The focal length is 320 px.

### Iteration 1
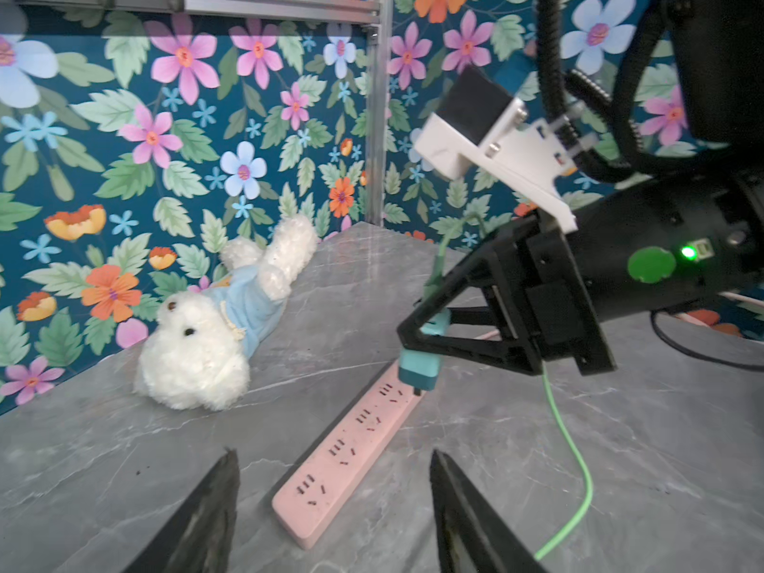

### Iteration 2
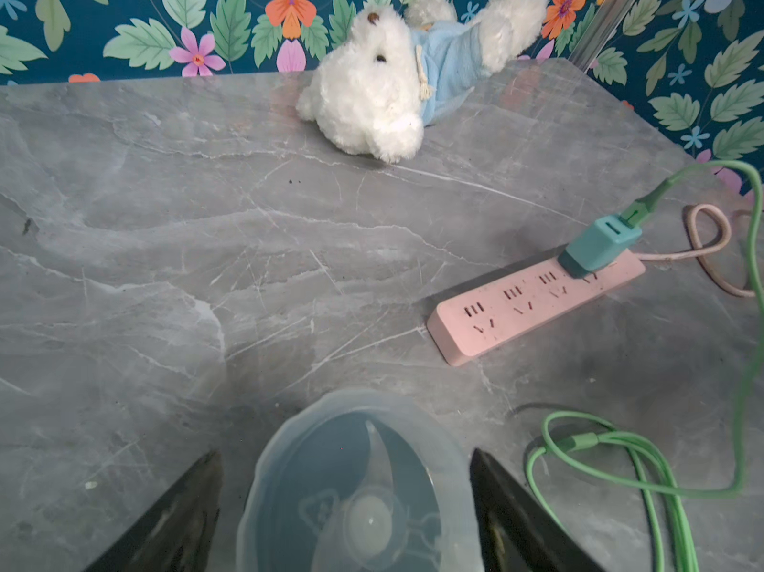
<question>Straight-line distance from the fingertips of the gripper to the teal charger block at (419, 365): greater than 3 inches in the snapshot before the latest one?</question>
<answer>yes</answer>
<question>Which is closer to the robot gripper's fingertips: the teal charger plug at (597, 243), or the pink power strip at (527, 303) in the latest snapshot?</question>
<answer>pink power strip</answer>
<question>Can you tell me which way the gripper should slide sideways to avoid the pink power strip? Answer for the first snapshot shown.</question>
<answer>right</answer>
